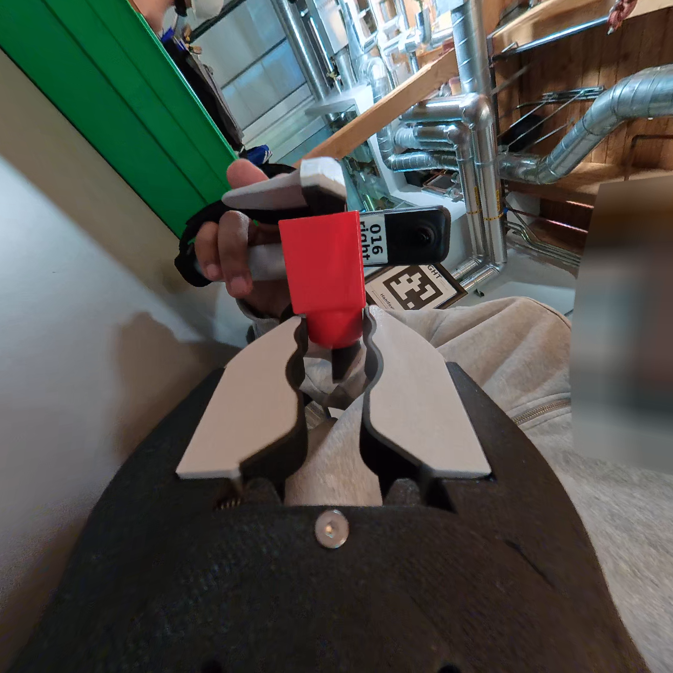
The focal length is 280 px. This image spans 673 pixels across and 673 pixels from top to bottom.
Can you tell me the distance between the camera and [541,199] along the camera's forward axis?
3199 mm

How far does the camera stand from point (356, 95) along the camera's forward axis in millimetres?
3583

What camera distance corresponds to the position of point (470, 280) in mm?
3118

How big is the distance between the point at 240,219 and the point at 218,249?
0.02 meters

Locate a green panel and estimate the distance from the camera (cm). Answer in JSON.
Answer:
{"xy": [109, 91], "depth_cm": 24.0}

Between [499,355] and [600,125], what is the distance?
2271 millimetres

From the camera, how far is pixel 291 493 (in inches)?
10.57

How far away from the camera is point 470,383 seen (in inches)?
3.41

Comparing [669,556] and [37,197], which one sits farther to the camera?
[669,556]

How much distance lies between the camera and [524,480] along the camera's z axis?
0.06 m

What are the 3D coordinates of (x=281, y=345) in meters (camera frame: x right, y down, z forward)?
(-0.020, 0.003, 0.104)

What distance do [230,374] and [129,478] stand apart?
1.42 inches

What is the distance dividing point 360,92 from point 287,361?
4.65 m

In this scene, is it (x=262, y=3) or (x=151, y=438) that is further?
(x=262, y=3)

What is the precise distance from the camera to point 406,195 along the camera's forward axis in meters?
4.11

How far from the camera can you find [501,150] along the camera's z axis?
2.37m

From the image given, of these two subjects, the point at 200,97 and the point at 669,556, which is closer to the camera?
the point at 669,556

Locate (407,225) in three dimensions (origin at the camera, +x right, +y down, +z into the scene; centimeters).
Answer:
(5.6, -8.8, 22.3)
